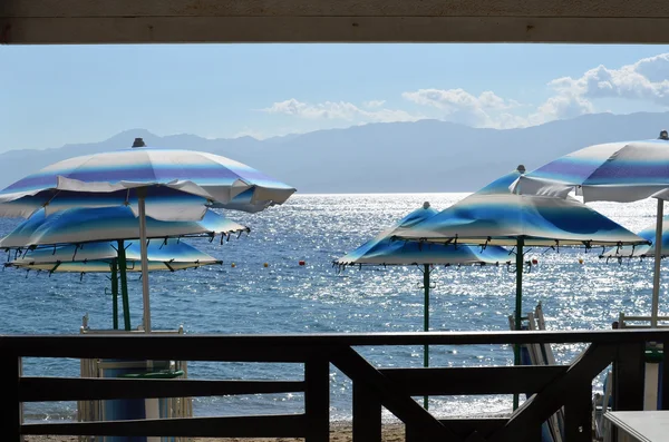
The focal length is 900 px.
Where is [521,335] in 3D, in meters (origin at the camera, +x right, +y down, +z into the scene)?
(0.50, 0.31, 2.40)

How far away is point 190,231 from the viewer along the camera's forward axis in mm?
5914

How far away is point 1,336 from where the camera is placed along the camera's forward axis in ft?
7.90

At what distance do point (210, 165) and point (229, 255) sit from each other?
4749 centimetres

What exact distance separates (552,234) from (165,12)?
11.3ft

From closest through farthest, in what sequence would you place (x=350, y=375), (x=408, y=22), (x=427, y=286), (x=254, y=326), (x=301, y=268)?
(x=350, y=375), (x=408, y=22), (x=427, y=286), (x=254, y=326), (x=301, y=268)

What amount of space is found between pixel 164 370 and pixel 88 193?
1.10m

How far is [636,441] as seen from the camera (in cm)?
209

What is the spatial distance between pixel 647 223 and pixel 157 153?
249 feet

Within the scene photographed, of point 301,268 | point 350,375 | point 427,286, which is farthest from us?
point 301,268

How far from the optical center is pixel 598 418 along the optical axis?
6.06m

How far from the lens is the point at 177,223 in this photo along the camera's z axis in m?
6.14

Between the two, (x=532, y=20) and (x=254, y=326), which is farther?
(x=254, y=326)

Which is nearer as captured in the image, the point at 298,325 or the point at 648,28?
the point at 648,28

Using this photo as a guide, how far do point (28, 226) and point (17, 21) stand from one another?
380 centimetres

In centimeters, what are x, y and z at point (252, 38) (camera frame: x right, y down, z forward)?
(-26, -58, 283)

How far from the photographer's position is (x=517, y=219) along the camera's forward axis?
5.68 meters

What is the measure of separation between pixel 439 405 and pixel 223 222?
973cm

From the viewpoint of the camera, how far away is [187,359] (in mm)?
2396

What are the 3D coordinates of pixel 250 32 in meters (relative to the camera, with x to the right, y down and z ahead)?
(-0.27, -0.60, 2.84)

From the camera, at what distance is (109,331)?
15.1ft

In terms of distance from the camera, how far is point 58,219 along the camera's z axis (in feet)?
19.4

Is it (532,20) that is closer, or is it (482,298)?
(532,20)
